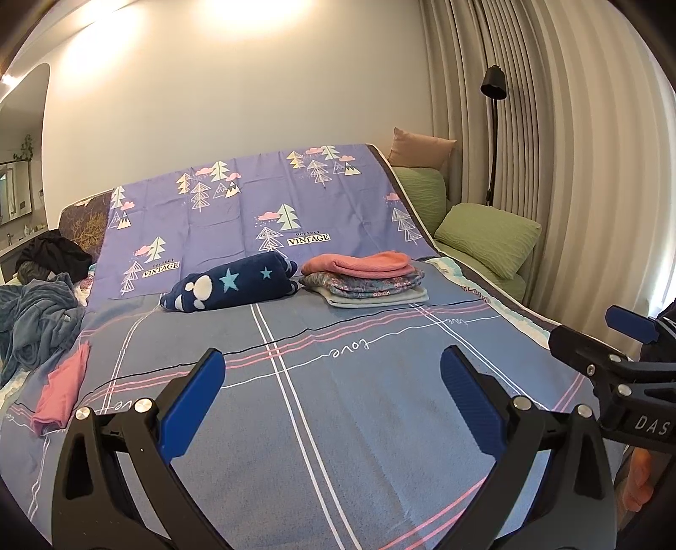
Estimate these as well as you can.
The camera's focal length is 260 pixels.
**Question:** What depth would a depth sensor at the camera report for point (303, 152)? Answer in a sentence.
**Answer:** The photo places point (303, 152) at a depth of 50.9in.

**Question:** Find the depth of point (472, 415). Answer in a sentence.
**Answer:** Measured from the camera, point (472, 415) is 3.0in away.

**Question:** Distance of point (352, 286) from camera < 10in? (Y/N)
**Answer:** N

